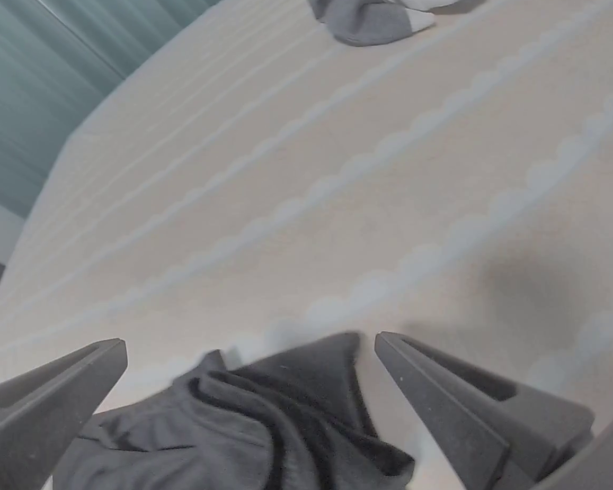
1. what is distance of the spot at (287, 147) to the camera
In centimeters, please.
22.1 centimeters from the camera.
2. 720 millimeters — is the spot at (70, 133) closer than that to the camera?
nope
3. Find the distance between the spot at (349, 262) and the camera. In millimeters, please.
About 161 millimeters.
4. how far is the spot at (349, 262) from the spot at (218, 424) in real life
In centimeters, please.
Straight line: 11.5 centimeters.
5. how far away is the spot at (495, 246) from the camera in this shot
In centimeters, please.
The spot at (495, 246) sits about 13.1 centimeters away.
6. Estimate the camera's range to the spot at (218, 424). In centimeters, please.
I'd estimate 13.2 centimeters.
